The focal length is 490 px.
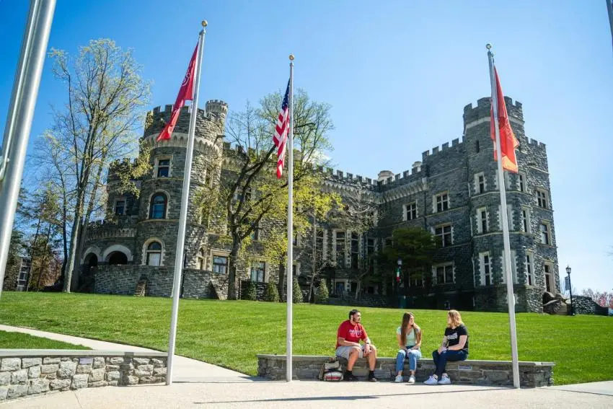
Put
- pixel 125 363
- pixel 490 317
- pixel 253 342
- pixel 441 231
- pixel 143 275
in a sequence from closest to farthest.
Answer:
pixel 125 363 < pixel 253 342 < pixel 490 317 < pixel 143 275 < pixel 441 231

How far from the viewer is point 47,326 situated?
14227mm

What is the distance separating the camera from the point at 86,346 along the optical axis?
34.5ft

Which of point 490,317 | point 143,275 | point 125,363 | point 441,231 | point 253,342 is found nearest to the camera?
point 125,363

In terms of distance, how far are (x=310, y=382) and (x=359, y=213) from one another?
96.9ft

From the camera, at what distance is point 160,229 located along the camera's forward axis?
29000 mm

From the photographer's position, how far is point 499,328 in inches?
613

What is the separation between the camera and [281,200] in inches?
1075

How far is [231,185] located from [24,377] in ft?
73.9

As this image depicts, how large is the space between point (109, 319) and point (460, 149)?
27163mm

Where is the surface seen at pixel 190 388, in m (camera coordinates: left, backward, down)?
(1.79, -7.60, 2.84)

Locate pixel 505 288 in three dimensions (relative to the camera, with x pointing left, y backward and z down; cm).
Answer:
(-1191, -2941, 499)

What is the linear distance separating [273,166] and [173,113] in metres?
20.7

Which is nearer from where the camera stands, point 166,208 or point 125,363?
point 125,363

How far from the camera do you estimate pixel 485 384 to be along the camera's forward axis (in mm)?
9156

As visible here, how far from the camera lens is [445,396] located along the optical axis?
7527mm

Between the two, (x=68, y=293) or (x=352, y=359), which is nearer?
(x=352, y=359)

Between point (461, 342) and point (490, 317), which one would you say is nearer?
point (461, 342)

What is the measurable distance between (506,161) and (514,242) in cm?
2138

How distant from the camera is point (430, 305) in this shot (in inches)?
1337

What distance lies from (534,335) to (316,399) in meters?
9.94

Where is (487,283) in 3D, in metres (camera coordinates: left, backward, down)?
(-11.32, -30.86, 4.93)

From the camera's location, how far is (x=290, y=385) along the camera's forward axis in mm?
8531
